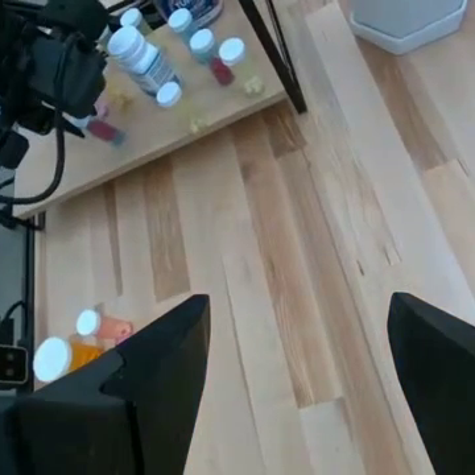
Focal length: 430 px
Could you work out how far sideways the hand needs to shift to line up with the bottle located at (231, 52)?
Left 4.2 centimeters
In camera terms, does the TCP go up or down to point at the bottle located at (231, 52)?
Up
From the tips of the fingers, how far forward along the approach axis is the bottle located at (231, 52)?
35.7 centimeters
